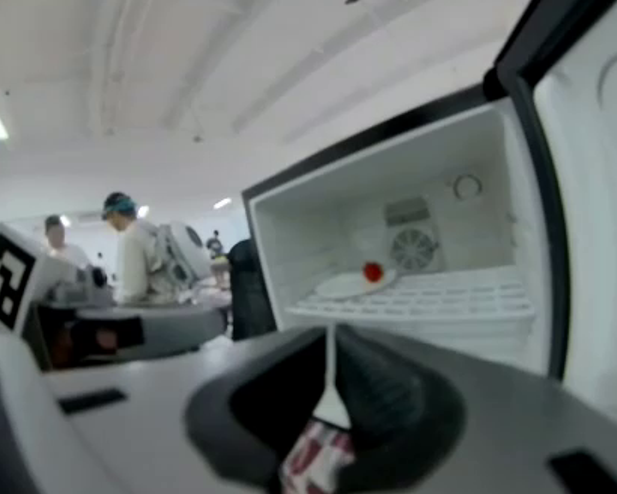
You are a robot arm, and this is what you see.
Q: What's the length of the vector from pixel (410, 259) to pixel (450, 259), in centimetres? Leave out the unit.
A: 7.4
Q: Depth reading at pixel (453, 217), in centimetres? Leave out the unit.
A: 33.9
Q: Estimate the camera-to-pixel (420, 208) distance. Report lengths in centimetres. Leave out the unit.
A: 36.8
